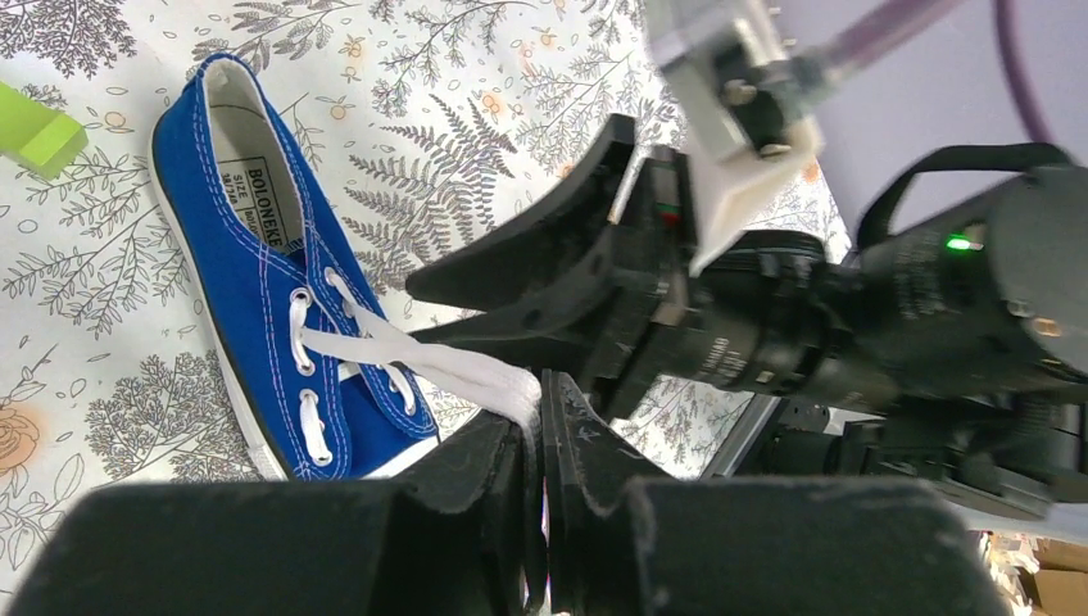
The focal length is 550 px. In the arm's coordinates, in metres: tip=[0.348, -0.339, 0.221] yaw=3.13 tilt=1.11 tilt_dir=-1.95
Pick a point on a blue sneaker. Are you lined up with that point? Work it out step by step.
Blue sneaker: at (334, 413)
Where the gripper would land if lowered straight down: (333, 380)
Offset right in the picture ~ -0.012 m
Offset up in the picture ~ -0.015 m
Picture right, in the arm's axes = (cos(yaw), sin(yaw)) = (cos(3.13), sin(3.13)) = (-1.000, 0.012)
Picture up, in the arm's axes = (-sin(yaw), cos(yaw)) = (-0.012, -1.000)
Move = offset right * picture right + offset up * picture up = -0.012 * (-1.000, 0.012) + (-0.015) * (-0.012, -1.000) = (0.012, 0.015) m
Goal = tip + move = (0.348, -0.339) + (0.012, 0.015) = (0.360, -0.324) m
Length of the move = sqrt(0.012**2 + 0.015**2) = 0.019 m
Lined up (within 0.02 m)? 0.019 < 0.02, so yes
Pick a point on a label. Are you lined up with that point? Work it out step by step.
Label: at (243, 173)
Where the gripper would land if lowered straight down: (333, 380)
Offset right in the picture ~ -0.055 m
Offset up in the picture ~ 0.105 m
Picture right, in the arm's axes = (cos(yaw), sin(yaw)) = (cos(3.13), sin(3.13)) = (-1.000, 0.012)
Picture up, in the arm's axes = (-sin(yaw), cos(yaw)) = (-0.012, -1.000)
Move = offset right * picture right + offset up * picture up = -0.055 * (-1.000, 0.012) + 0.105 * (-0.012, -1.000) = (0.054, -0.106) m
Goal = tip + move = (0.348, -0.339) + (0.054, -0.106) = (0.402, -0.445) m
Length of the move = sqrt(0.054**2 + (-0.106)**2) = 0.119 m
Lined up (within 0.02 m)? 0.119 >= 0.02, so no
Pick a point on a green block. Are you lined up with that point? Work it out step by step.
Green block: at (42, 137)
Where the gripper would land if lowered straight down: (333, 380)
Offset right in the picture ~ -0.130 m
Offset up in the picture ~ 0.101 m
Picture right, in the arm's axes = (cos(yaw), sin(yaw)) = (cos(3.13), sin(3.13)) = (-1.000, 0.012)
Picture up, in the arm's axes = (-sin(yaw), cos(yaw)) = (-0.012, -1.000)
Move = offset right * picture right + offset up * picture up = -0.130 * (-1.000, 0.012) + 0.101 * (-0.012, -1.000) = (0.129, -0.103) m
Goal = tip + move = (0.348, -0.339) + (0.129, -0.103) = (0.477, -0.442) m
Length of the move = sqrt(0.129**2 + (-0.103)**2) = 0.165 m
Lined up (within 0.02 m)? 0.165 >= 0.02, so no
